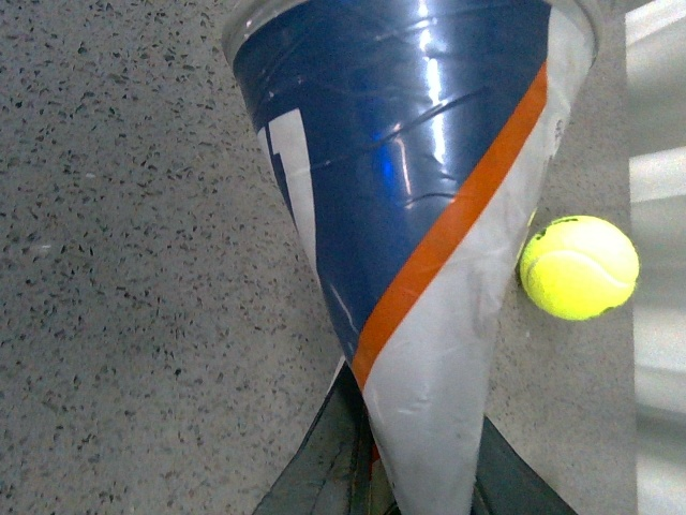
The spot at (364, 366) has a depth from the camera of 7 cm.
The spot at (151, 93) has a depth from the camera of 17 cm.
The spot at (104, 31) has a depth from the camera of 16 cm.
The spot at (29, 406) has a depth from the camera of 14 cm.
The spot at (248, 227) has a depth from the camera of 19 cm.
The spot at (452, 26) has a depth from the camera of 6 cm.
